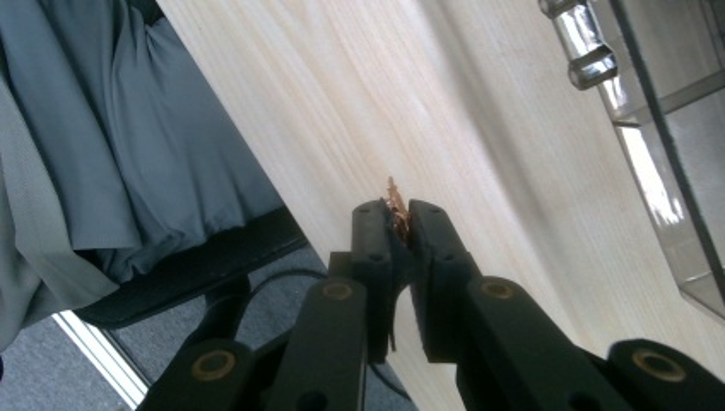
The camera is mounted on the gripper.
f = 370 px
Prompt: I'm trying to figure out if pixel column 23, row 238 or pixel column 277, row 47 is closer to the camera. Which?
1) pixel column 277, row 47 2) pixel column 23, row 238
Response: 1)

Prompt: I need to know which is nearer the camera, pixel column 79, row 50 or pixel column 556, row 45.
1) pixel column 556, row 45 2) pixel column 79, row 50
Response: 1)

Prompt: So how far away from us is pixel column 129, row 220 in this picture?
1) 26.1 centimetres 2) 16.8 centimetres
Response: 1)

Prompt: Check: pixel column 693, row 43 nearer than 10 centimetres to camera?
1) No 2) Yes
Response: 1)

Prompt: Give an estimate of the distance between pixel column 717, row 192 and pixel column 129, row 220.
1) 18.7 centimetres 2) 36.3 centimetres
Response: 2)

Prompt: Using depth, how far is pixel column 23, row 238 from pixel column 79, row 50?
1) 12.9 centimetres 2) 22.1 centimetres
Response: 1)

